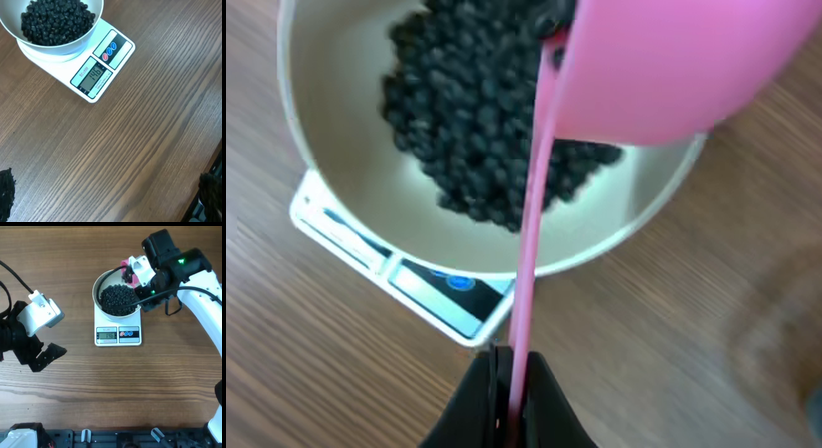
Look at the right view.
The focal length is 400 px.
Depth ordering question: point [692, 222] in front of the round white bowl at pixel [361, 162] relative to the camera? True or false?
false
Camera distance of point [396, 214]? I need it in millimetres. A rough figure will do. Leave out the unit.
184
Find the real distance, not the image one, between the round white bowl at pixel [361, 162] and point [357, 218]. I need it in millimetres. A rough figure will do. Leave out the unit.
38
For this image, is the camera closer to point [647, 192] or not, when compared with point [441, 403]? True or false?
true
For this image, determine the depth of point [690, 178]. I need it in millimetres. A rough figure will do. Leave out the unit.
250
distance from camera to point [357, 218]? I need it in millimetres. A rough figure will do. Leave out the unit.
163
